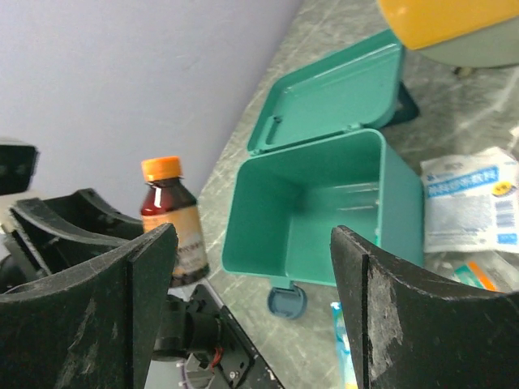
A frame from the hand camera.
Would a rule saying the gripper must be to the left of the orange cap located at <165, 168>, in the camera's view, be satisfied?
no
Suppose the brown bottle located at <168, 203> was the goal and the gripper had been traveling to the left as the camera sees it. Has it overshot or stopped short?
stopped short
